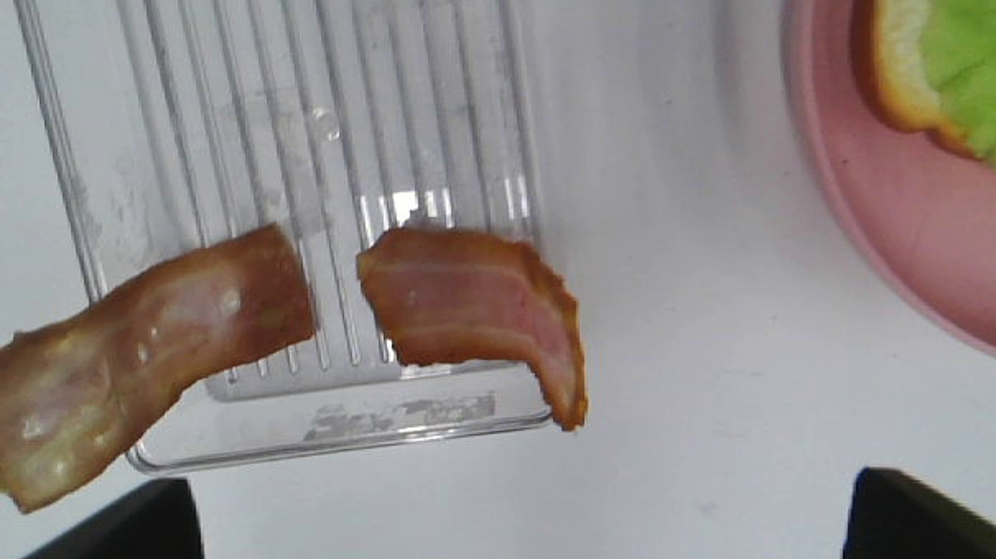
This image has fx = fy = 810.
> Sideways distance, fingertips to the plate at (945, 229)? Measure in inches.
5.7 to the right
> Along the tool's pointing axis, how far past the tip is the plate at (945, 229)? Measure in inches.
6.5
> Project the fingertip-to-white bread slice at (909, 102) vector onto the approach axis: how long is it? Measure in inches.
6.2
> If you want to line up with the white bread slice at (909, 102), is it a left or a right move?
right
